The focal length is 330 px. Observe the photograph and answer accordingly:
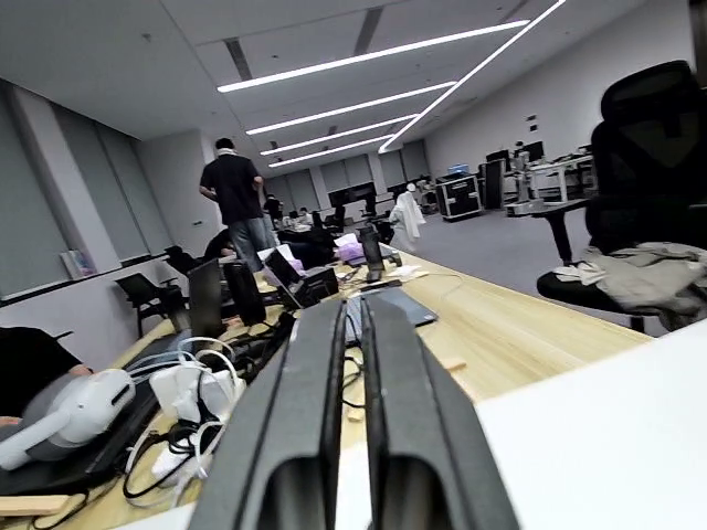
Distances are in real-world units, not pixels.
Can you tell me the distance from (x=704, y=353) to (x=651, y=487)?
0.249m

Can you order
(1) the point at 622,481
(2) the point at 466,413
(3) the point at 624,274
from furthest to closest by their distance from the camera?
(3) the point at 624,274, (1) the point at 622,481, (2) the point at 466,413

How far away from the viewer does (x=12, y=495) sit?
18.44 inches

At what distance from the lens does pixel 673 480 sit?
0.919ft

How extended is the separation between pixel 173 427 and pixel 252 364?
241mm

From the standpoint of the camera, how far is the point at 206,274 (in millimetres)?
995

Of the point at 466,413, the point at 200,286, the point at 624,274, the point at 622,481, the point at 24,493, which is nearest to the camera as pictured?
the point at 466,413

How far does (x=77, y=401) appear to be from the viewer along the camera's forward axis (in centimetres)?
53.3

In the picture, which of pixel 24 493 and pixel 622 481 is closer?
pixel 622 481

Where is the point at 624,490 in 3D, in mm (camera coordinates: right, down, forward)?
(233, 178, 285)

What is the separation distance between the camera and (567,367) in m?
0.475

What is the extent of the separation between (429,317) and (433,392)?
707mm

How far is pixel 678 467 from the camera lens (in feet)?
0.951

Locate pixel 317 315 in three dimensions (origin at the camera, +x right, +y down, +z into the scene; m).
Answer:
(-0.009, 0.008, 0.088)

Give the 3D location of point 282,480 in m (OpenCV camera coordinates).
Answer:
(-0.012, 0.032, 0.055)

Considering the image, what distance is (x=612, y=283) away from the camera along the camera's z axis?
1.182m

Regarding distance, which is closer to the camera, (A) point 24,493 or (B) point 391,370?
(B) point 391,370

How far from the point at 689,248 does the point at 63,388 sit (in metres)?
1.844

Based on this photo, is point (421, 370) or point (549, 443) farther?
point (549, 443)

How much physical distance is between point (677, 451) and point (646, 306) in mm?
1029

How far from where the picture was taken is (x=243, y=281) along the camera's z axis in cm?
107.9

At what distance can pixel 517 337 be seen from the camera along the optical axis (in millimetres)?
590

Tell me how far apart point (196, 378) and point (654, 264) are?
5.022 feet
